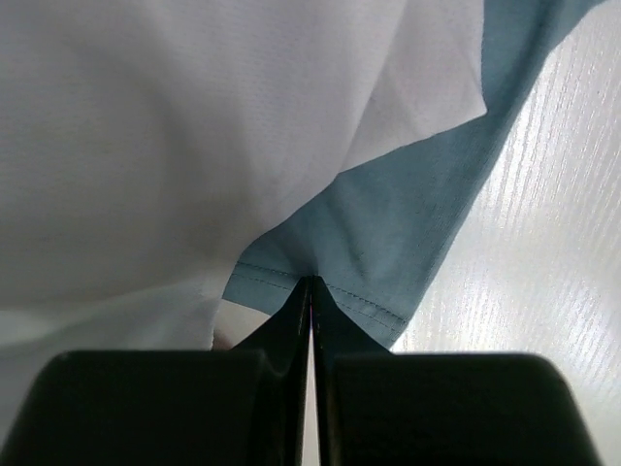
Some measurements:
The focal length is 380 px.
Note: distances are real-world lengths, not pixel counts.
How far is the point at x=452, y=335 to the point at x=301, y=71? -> Approx. 0.146m
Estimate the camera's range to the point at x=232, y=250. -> Approx. 0.130m
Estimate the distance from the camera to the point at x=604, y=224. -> Approx. 0.137m
